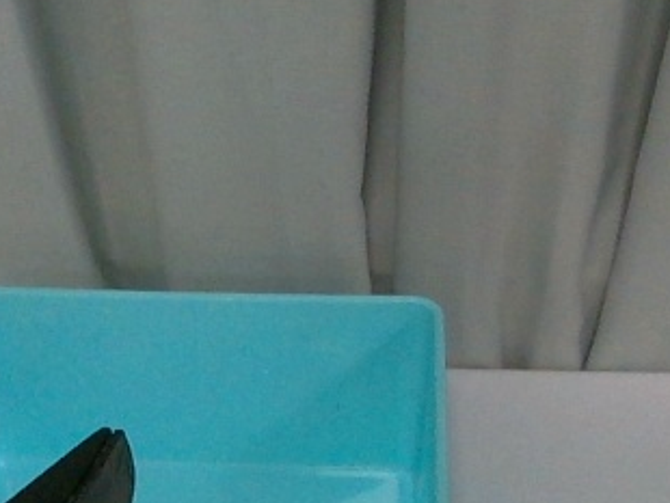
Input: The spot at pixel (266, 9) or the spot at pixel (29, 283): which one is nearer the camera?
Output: spot at pixel (266, 9)
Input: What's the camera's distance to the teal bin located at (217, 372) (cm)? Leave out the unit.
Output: 41.6
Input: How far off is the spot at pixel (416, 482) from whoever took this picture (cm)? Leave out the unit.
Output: 42.3
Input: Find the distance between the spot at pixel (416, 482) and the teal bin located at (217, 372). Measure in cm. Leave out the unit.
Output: 11.1
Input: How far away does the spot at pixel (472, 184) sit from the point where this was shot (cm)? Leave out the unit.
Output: 42.4
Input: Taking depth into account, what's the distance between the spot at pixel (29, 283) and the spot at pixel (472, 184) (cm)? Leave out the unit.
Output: 24.8
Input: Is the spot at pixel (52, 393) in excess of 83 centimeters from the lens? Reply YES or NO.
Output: NO.
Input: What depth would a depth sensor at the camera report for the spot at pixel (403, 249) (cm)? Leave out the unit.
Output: 45.0
